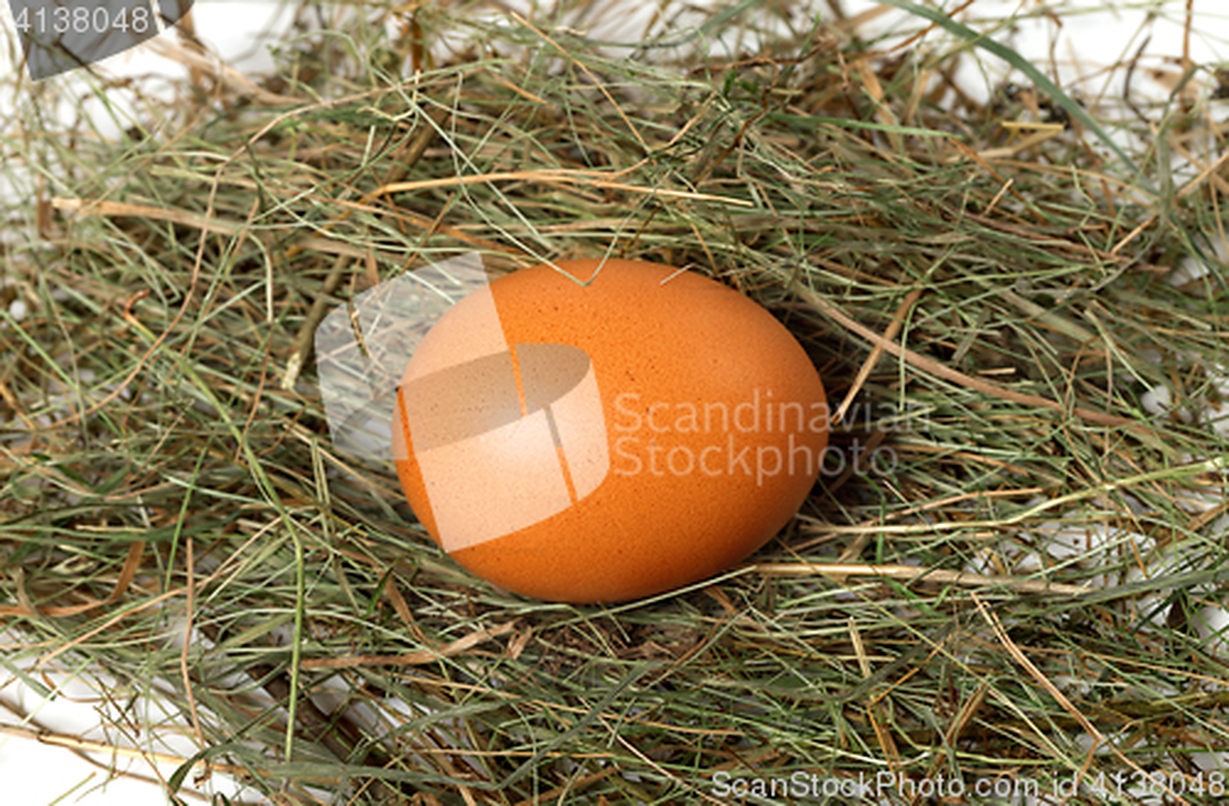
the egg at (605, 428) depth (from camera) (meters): 0.132
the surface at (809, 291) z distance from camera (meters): 0.159
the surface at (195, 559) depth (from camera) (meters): 0.163
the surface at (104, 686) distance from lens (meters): 0.155
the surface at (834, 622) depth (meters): 0.155
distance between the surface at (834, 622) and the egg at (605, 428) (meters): 0.050
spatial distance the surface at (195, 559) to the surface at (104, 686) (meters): 0.022
